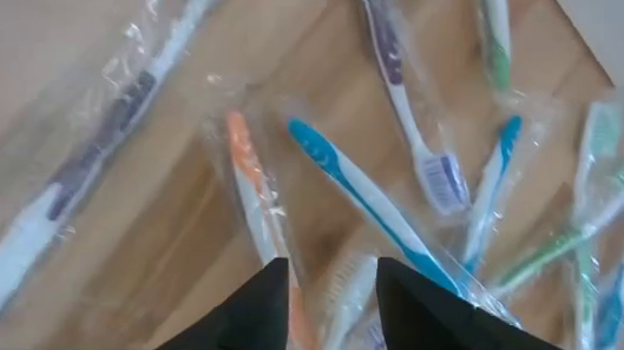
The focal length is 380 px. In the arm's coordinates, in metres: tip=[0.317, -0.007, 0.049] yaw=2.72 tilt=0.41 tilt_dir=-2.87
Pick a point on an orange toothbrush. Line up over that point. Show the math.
Orange toothbrush: at (261, 204)
Going straight down, the gripper lands at: (283, 233)
Offset right in the picture ≈ -0.011 m
Offset up in the picture ≈ 0.014 m
Picture right, in the arm's axes = (cos(yaw), sin(yaw)) = (cos(2.72), sin(2.72)) = (-0.912, 0.409)
Picture up, in the arm's axes = (-sin(yaw), cos(yaw)) = (-0.409, -0.912)
Move = offset right * picture right + offset up * picture up = -0.011 * (-0.912, 0.409) + 0.014 * (-0.409, -0.912) = (0.004, -0.017) m
Target = tip + move = (0.317, -0.007) + (0.004, -0.017) = (0.321, -0.024) m
Distance to move = sqrt(0.004^2 + (-0.017)^2) = 0.017 m
Lined up to begin with (within 0.02 m)? 0.017 < 0.02, so yes
